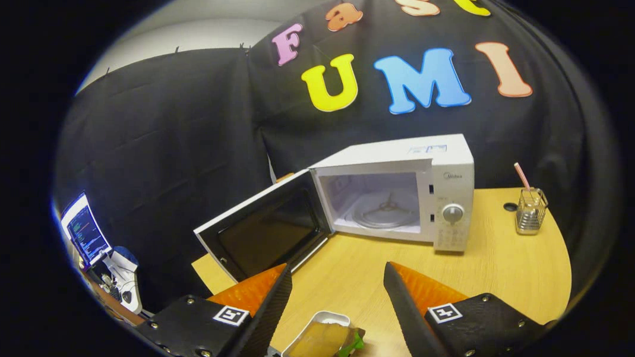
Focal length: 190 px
| Euclidean distance the wooden table at (487, 272) to pixel (239, 286) | 43.2 cm. |
| estimated depth of the wooden table at (487, 272) | 22.8 cm. |
| pixel (180, 253) depth | 83.8 cm. |
| farther one between pixel (322, 143) and pixel (239, 286) | Pixel (322, 143). |
